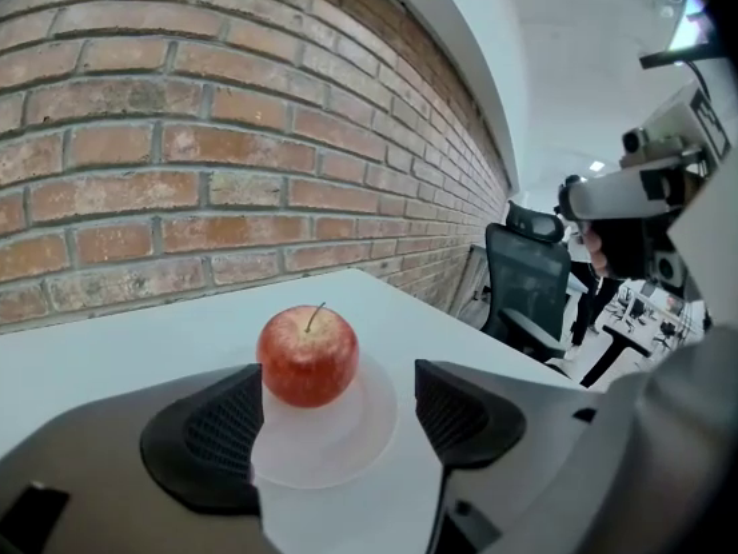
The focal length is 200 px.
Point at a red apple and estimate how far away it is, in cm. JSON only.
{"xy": [306, 346], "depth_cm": 12.2}
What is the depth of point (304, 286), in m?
0.363
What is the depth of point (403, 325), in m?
0.289
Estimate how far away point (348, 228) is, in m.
0.426
